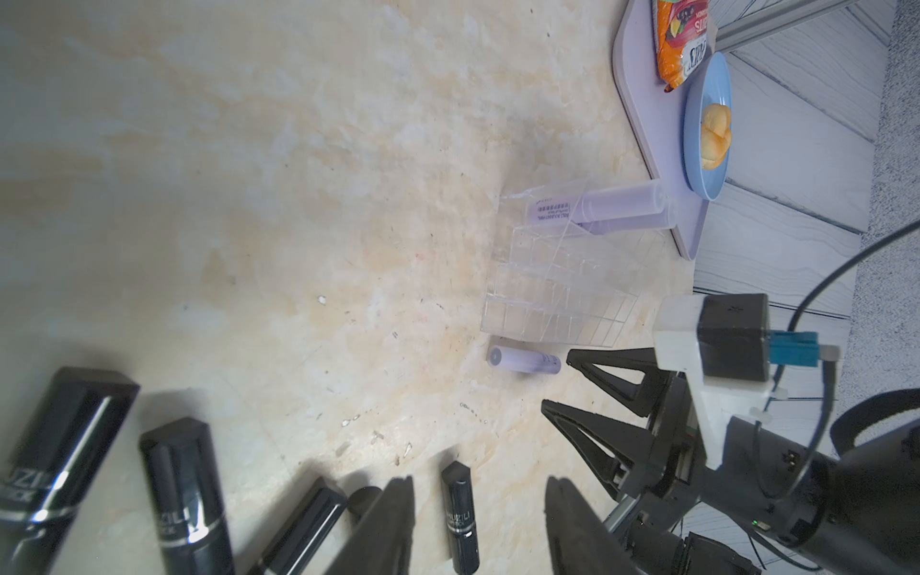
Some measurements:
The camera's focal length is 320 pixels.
Q1. How far do the fingertips need to slide left or right to match up with the lilac tube at pixel (506, 358)?
(A) left: 26 millimeters (B) right: 26 millimeters
A1. (B)

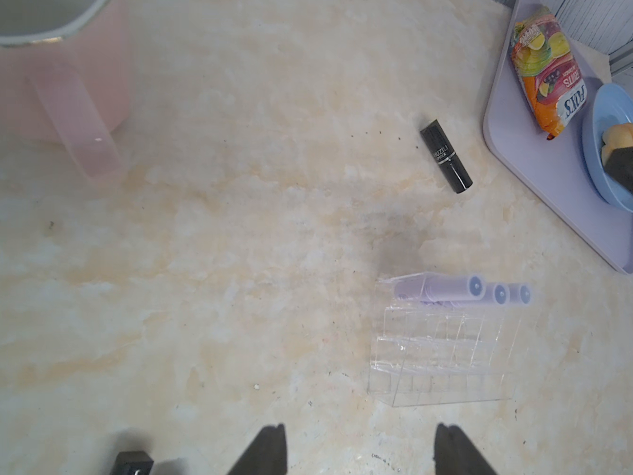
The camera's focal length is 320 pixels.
Q2. How far do the fingertips need to slide left or right to match up with the pink mug?
(A) right: 110 millimeters (B) left: 110 millimeters
A2. (B)

